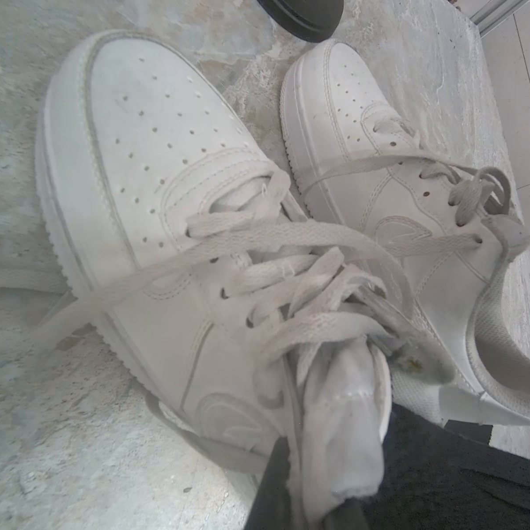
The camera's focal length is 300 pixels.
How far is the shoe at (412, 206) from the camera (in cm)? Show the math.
Physical size ≈ 25.7 cm
Edge pixels: (338, 42), (512, 424)
Size in the image = √((512 - 338)² + (424 - 42)²) = 420 px
Depth = focal length × physical size / size in the image = 300 × 25.7 / 420 = 18.4 cm
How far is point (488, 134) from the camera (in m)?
0.50
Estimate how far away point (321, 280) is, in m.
0.11
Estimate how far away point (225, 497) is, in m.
0.16
